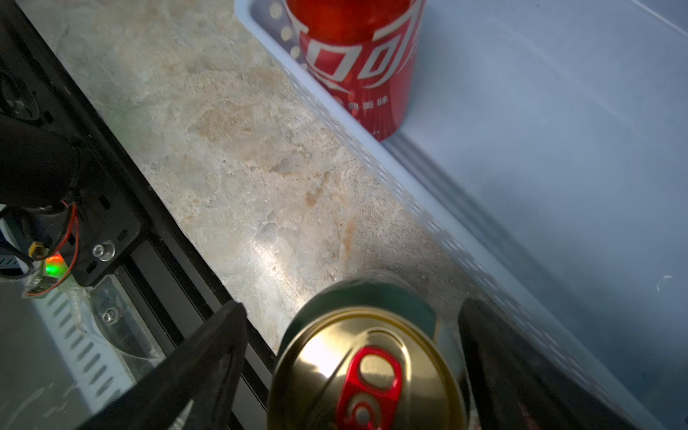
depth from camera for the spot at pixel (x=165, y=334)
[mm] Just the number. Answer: 189
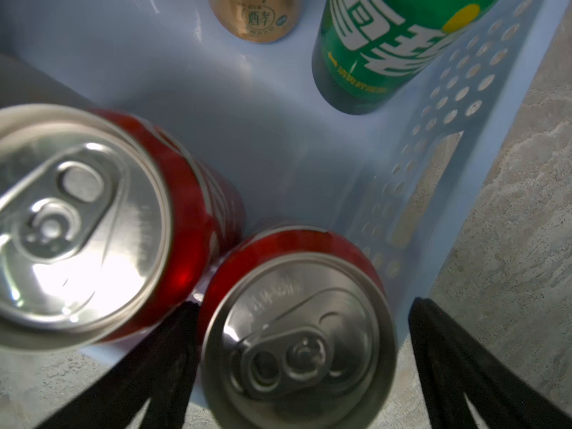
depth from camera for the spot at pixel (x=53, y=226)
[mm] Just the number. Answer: 69
